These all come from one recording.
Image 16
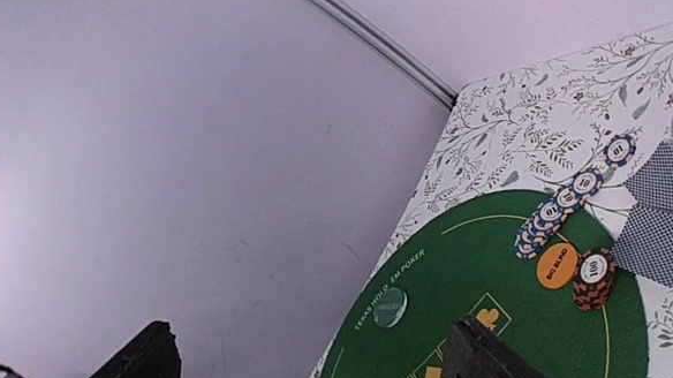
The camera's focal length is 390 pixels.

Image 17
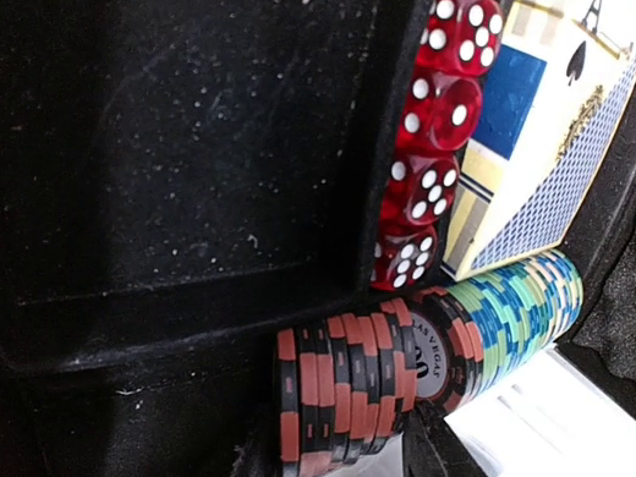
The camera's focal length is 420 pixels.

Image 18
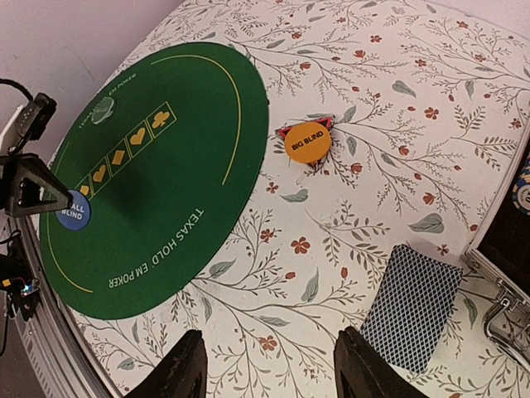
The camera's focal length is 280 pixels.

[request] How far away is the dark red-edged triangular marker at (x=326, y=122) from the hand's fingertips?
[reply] The fingertips are 24 cm from the dark red-edged triangular marker at (x=326, y=122).
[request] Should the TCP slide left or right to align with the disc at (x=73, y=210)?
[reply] Going by the photo, left.
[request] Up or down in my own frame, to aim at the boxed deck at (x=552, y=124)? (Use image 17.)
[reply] It has to go up to point at the boxed deck at (x=552, y=124).
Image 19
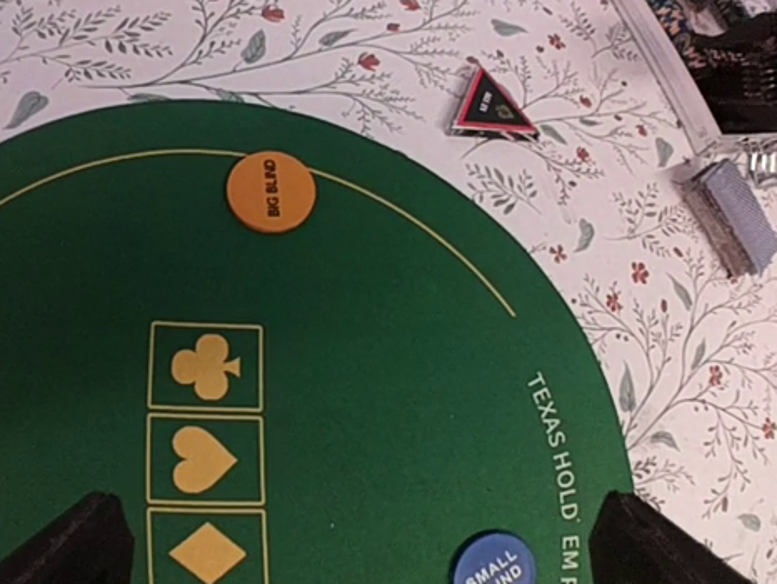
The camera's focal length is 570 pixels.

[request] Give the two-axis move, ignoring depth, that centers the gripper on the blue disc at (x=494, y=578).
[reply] Translate 7 cm right and 17 cm down.
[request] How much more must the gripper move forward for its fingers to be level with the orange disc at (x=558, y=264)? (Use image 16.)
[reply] Roughly 18 cm ahead of the tips.
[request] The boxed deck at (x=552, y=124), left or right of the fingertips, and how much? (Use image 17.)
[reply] Roughly 5 cm right.
